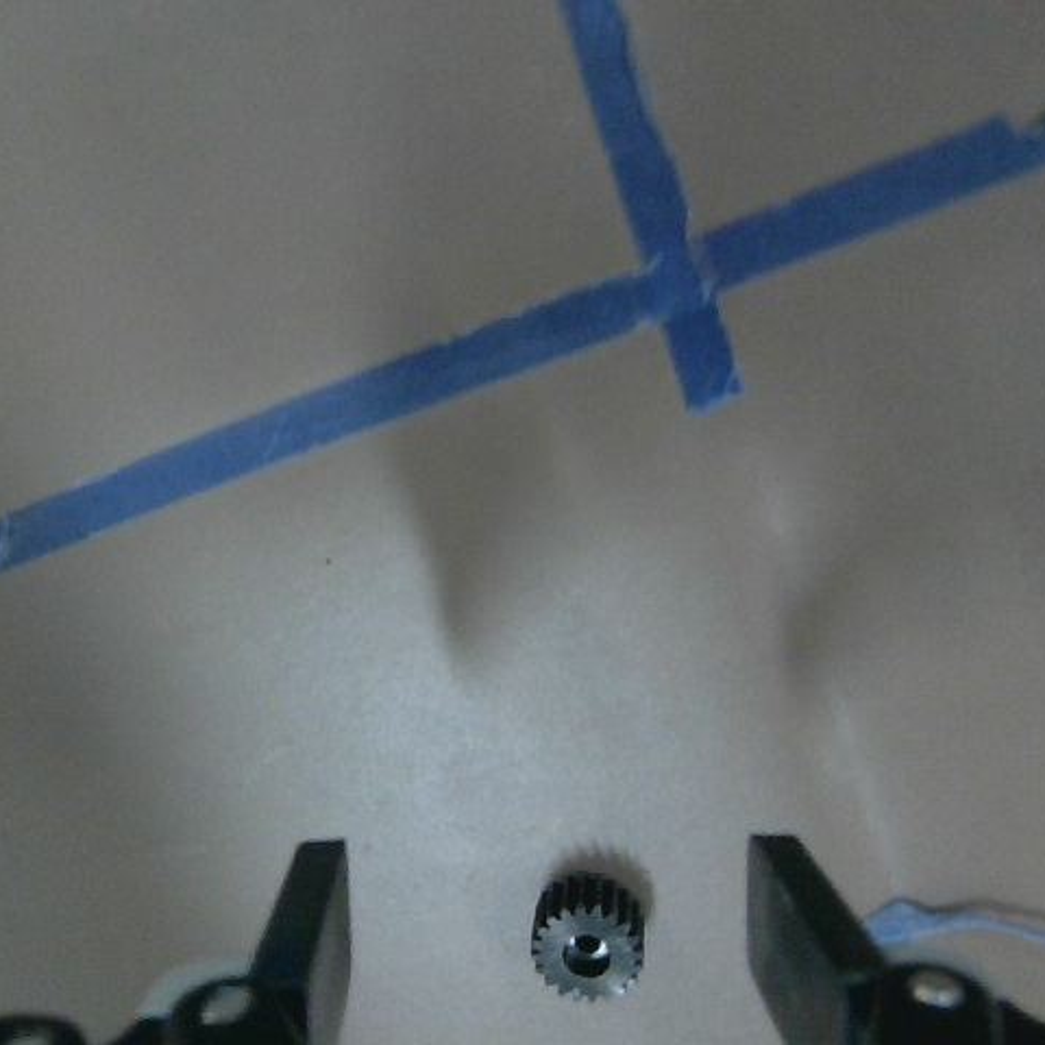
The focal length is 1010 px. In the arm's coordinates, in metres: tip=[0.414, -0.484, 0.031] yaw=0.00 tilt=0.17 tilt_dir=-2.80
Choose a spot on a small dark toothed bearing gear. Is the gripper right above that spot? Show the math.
Small dark toothed bearing gear: pixel (588, 924)
Going straight down, the gripper lands at: (562, 788)
Gap right in the image ~ 0.005 m
Gap up in the image ~ -0.024 m
Image right, in the arm's axes = (cos(yaw), sin(yaw)) = (cos(0.00), sin(0.00)) = (1.000, 0.000)
Image up, in the arm's axes = (-sin(yaw), cos(yaw)) = (0.000, 1.000)
Move = gap right * image right + gap up * image up = 0.005 * (1.000, 0.000) + (-0.024) * (0.000, 1.000) = (0.005, -0.024) m
Target = tip + move = (0.414, -0.484) + (0.005, -0.024) = (0.419, -0.508) m
Distance to move = sqrt(0.005**2 + (-0.024)**2) = 0.025 m
Lined up (within 0.02 m)? 0.025 >= 0.02, so no
